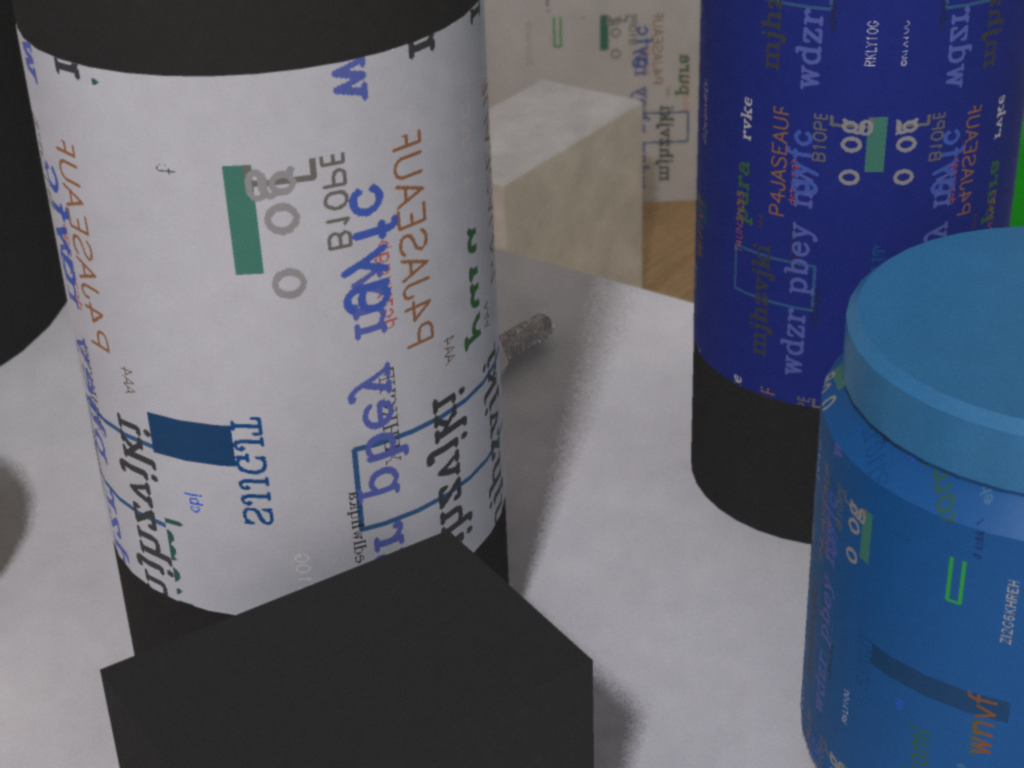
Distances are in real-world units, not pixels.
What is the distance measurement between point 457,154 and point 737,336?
0.389 feet

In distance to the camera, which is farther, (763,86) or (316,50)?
(763,86)

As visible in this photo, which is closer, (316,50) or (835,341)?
(316,50)

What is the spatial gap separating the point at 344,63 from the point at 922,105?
140 millimetres

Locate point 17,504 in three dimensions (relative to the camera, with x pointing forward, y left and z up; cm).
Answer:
(45.6, 13.2, -3.2)

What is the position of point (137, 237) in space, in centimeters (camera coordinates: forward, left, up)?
(30.7, 6.7, 2.6)

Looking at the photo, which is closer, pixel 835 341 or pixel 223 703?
pixel 223 703

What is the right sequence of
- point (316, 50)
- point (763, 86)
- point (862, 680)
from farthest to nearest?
point (763, 86) → point (862, 680) → point (316, 50)

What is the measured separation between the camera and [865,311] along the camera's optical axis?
315mm

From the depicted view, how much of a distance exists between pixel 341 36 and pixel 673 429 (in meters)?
0.21

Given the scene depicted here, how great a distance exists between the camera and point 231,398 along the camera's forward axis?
0.32m

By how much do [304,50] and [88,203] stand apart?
0.05m

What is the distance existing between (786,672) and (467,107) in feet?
0.50

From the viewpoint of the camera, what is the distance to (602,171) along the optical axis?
7.640 ft

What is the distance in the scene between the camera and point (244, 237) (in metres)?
0.30

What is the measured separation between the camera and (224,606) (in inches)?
13.62

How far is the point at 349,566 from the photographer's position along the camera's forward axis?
1.119ft

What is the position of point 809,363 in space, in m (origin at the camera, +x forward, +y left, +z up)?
(0.403, -0.070, 0.005)

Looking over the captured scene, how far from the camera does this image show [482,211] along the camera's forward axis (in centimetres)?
33.5

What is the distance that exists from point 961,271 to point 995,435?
0.179ft

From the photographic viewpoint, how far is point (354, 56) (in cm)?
29.2

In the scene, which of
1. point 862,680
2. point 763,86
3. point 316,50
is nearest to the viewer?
point 316,50

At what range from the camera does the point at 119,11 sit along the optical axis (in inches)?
11.19
